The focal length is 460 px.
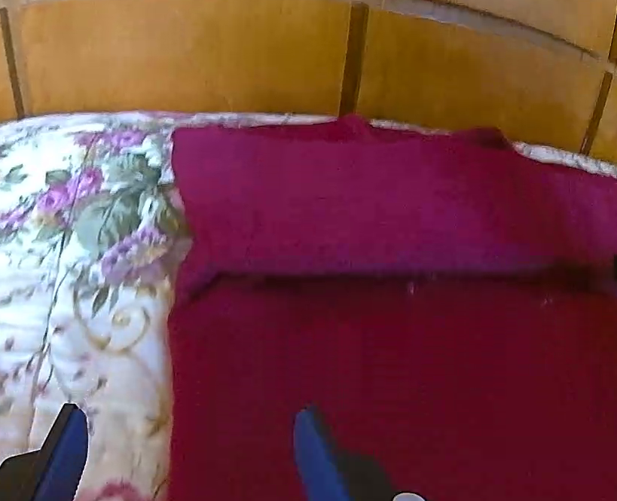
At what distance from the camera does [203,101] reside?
50.4 centimetres

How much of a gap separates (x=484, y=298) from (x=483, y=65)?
379 mm

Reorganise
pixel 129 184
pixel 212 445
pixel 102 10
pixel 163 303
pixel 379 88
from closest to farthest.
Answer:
pixel 212 445, pixel 163 303, pixel 129 184, pixel 102 10, pixel 379 88

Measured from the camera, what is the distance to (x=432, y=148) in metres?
0.347

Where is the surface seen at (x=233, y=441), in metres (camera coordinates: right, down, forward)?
(-0.027, 0.074, 0.168)

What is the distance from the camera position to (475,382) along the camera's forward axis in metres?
0.210

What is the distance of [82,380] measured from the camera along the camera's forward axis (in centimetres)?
18.7

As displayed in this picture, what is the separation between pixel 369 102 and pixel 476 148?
0.203 meters

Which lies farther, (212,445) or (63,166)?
(63,166)

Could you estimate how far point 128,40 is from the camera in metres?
0.445

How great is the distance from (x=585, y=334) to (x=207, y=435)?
229 mm

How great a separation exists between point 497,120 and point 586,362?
41.2 centimetres

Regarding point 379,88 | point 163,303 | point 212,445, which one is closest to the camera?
point 212,445

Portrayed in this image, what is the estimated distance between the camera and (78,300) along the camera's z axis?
22.8 cm

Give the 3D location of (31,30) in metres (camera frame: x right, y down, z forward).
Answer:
(-0.290, -0.259, 0.411)

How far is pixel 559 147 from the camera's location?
0.592 m

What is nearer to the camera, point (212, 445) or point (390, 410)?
point (212, 445)

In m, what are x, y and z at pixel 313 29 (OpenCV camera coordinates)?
(0.016, -0.242, 0.472)

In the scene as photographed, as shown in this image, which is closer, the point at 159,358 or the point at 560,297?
the point at 159,358

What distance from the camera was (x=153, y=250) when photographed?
0.270m

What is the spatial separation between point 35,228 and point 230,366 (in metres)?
0.177

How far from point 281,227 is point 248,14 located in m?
0.311

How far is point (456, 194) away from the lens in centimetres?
30.6
